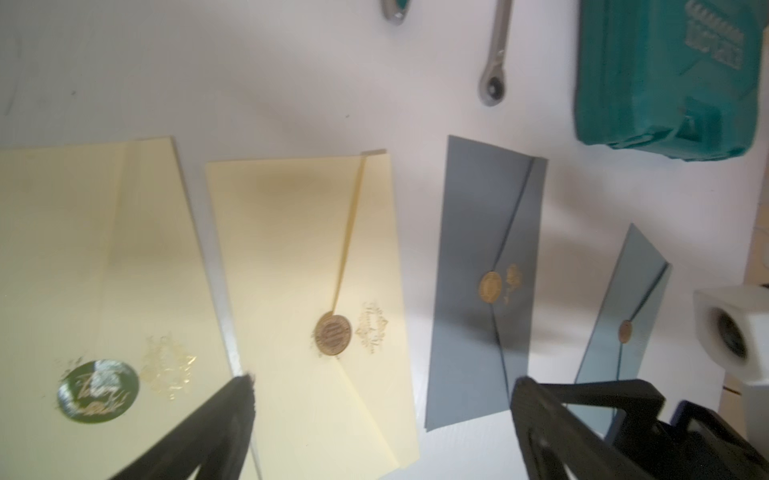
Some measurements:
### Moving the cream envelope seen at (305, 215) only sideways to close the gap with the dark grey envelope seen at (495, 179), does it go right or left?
right

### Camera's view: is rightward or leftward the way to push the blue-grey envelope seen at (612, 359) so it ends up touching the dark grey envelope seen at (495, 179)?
leftward

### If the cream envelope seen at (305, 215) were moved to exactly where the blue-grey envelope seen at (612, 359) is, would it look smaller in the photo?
yes

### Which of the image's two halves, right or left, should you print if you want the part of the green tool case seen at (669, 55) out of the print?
left

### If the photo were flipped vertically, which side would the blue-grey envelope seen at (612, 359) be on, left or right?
right

